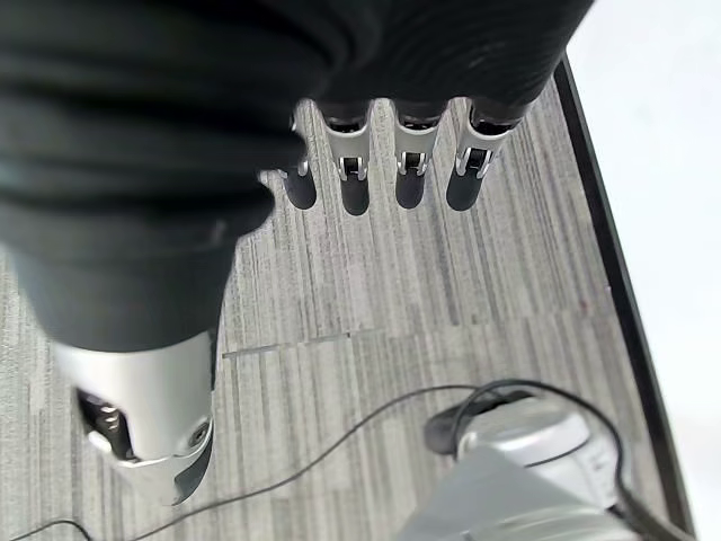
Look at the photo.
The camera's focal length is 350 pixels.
Q: What's the camera depth reading for the point at 562,303?
A: 23.0 inches
Q: How far back from the lens is the point at 439,462?
A: 21.3 inches
Q: how far between the point at 439,462 and the point at 577,489
A: 12.0 inches
Q: Going by depth from the camera, is the point at 534,454 the nearer one relative to the point at 217,317? Reply YES or NO.
A: NO
Q: Could you check if the point at 577,489 is closer to the camera than 20 inches? Reply YES or NO.
A: YES
Q: For the point at 453,27 and the point at 633,387, whose distance to the camera is larger?
A: The point at 633,387
Q: Distance of the point at 633,387 relative to the point at 453,27?
A: 26.8 inches
